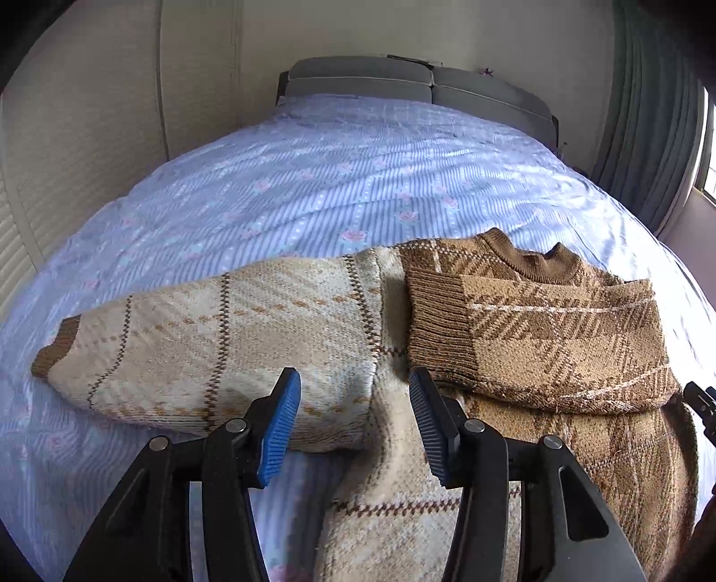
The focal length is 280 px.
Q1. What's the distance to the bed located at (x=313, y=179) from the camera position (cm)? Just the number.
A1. 35.5

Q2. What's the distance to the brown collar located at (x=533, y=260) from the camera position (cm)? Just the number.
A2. 23.3

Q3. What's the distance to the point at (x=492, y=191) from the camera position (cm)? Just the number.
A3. 37.7

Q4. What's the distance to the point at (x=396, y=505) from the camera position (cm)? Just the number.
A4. 10.2

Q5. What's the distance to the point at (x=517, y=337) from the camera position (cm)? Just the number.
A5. 17.4

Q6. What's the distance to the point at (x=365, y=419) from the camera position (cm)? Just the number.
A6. 12.5

